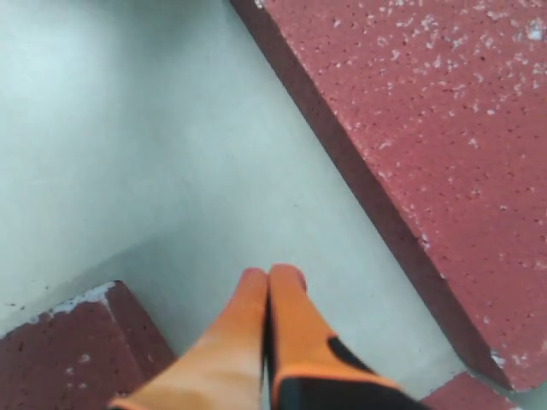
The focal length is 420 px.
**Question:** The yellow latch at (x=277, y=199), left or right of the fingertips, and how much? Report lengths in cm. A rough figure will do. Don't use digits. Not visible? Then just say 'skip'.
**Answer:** skip

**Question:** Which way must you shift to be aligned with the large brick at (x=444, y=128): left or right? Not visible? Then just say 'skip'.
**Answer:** Right

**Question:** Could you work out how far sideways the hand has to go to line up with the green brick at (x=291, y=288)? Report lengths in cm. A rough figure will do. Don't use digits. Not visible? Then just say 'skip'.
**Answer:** skip

